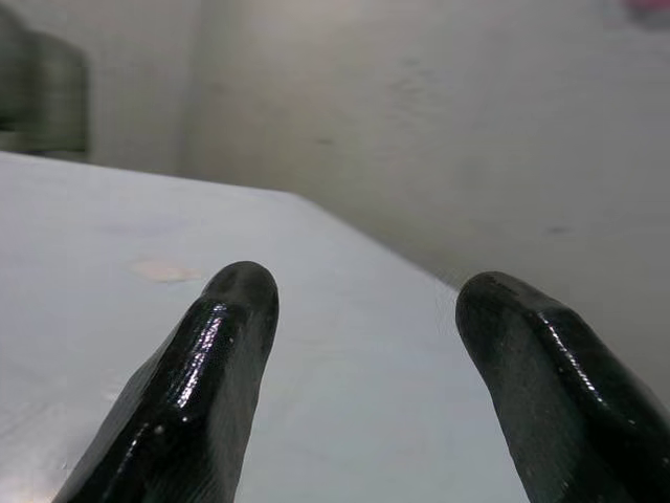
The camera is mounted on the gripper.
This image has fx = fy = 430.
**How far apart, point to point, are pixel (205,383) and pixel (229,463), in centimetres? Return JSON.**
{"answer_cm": 1.8}

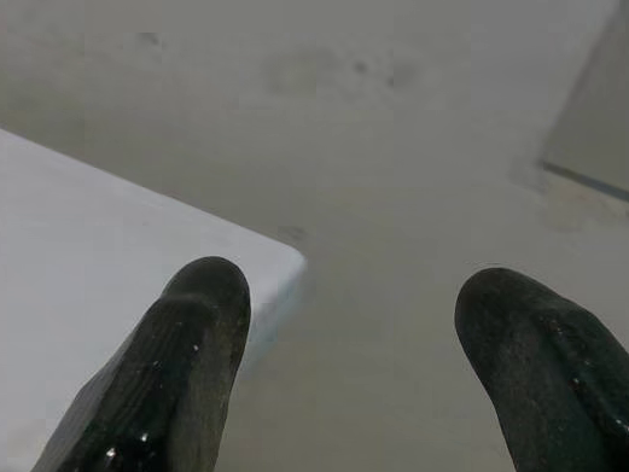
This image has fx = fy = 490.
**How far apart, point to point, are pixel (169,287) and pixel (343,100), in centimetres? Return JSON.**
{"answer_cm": 42.3}

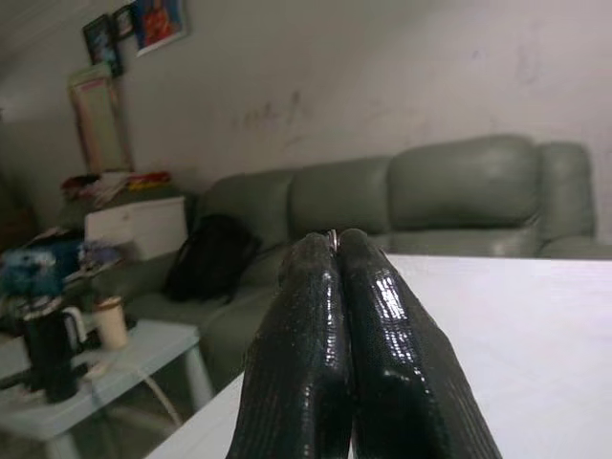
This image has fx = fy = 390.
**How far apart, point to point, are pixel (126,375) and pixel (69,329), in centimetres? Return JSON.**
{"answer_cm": 20.2}

